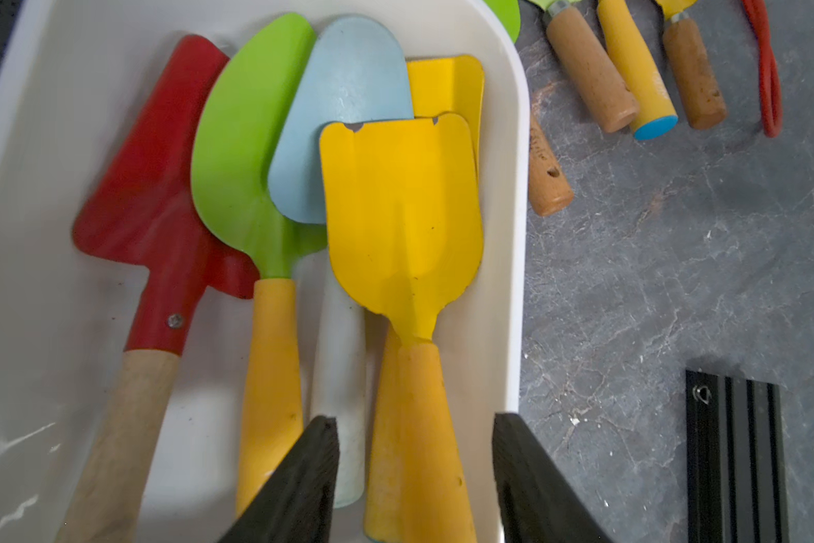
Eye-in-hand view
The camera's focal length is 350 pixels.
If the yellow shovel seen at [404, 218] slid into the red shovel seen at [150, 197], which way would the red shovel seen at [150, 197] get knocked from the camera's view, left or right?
left

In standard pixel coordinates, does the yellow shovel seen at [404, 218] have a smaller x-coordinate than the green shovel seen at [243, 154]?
no

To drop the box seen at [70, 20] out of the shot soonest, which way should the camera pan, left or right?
right

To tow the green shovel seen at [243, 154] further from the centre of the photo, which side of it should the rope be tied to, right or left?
left

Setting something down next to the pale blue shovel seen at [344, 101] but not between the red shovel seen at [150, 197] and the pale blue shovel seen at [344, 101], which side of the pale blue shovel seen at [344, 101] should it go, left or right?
right

